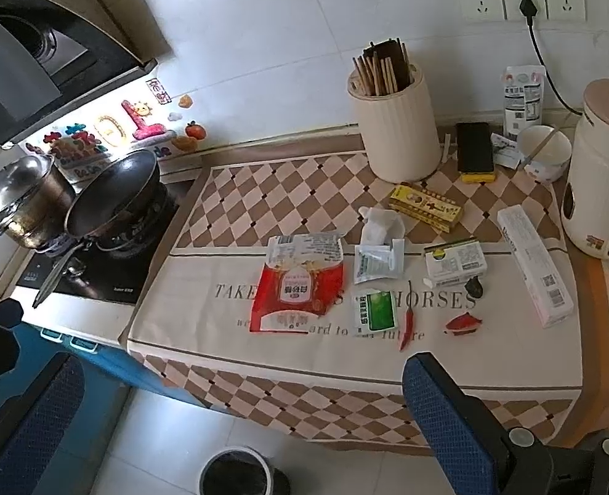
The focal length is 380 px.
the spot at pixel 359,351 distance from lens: 53.5cm
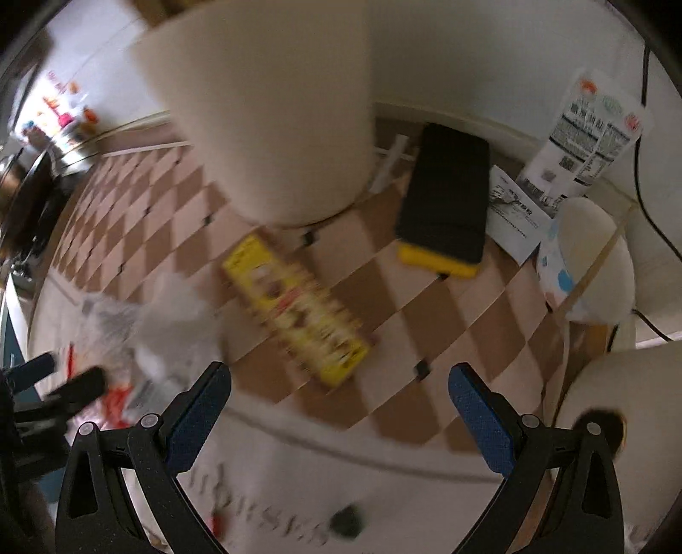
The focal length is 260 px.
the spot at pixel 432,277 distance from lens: 21.2cm
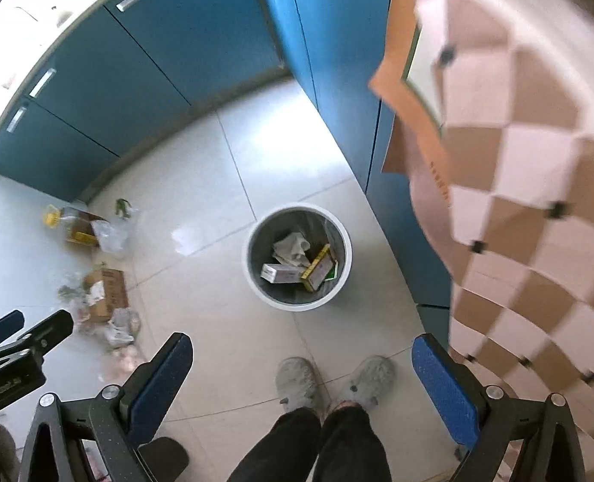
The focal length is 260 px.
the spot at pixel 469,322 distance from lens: 21.7cm
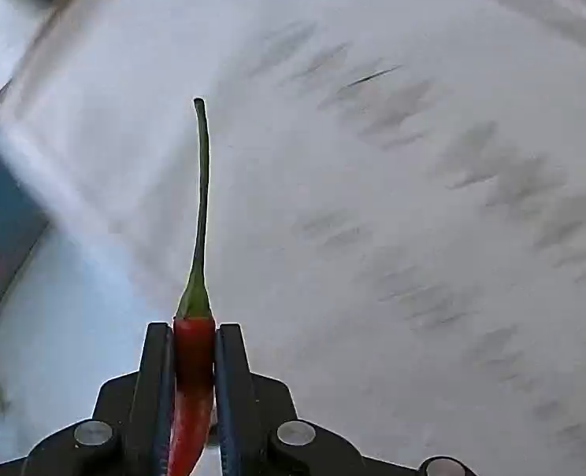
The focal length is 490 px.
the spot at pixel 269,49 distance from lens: 22.5cm
